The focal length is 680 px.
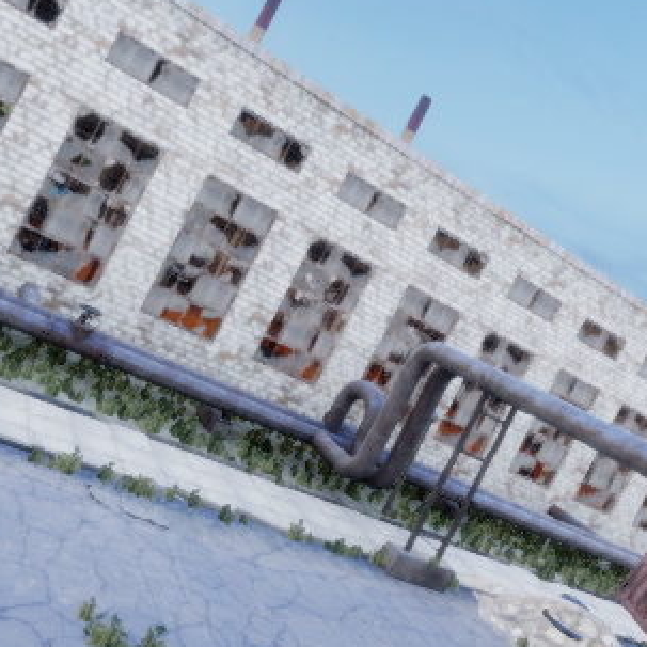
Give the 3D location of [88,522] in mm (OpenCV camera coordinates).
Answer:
(-3899, 3245, 11313)

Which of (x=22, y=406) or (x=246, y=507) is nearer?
(x=22, y=406)

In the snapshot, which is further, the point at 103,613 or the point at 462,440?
the point at 462,440

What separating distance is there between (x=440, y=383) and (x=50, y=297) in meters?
12.3

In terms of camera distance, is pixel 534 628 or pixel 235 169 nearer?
pixel 534 628

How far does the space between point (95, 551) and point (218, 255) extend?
32656 mm

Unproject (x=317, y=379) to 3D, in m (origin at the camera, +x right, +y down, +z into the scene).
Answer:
(-0.31, 2.04, 26.17)

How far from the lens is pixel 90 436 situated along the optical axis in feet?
49.0

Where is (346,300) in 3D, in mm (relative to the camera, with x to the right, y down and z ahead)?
(1478, -1704, 46260)

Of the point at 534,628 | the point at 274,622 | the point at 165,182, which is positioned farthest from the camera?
the point at 165,182

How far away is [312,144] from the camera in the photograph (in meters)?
23.6

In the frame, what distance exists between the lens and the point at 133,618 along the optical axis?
947 centimetres

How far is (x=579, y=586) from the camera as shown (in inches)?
974

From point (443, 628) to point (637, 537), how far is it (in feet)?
82.4

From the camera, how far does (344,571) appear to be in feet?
49.7

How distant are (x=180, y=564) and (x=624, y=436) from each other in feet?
27.1

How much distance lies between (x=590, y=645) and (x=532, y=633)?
132 centimetres

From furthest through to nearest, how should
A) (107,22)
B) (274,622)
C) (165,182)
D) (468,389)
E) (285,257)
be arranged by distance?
1. (468,389)
2. (285,257)
3. (165,182)
4. (107,22)
5. (274,622)

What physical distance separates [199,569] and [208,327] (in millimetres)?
15701

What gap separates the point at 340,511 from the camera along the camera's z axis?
1920 cm

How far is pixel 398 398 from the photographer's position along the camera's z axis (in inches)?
742

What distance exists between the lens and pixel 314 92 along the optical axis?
74.9 feet

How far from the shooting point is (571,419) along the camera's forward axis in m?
14.0
